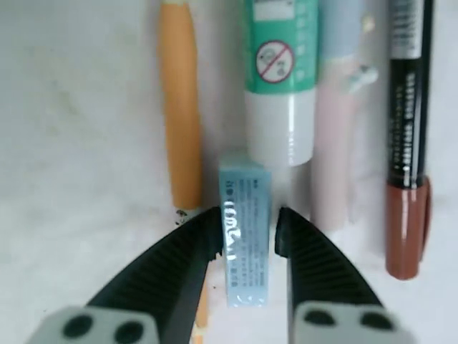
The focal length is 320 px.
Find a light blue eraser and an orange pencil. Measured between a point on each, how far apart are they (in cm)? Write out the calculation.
Light blue eraser: at (245, 275), depth ≈ 15.0 cm
Orange pencil: at (179, 107), depth ≈ 12.5 cm
Difference in the image plane ≈ 7.7 cm
Depth difference = 15.0 - 12.5 = 2.5 cm
Distance = √(difference in the image plane² + depth difference²) = √(7.7² + 2.5²) = 8.1 cm
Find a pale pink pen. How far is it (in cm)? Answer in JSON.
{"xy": [333, 158], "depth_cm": 13.3}
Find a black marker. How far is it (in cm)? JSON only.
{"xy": [407, 129], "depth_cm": 12.7}
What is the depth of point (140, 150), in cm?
13.8
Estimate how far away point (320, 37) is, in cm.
11.5
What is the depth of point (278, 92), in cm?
11.0
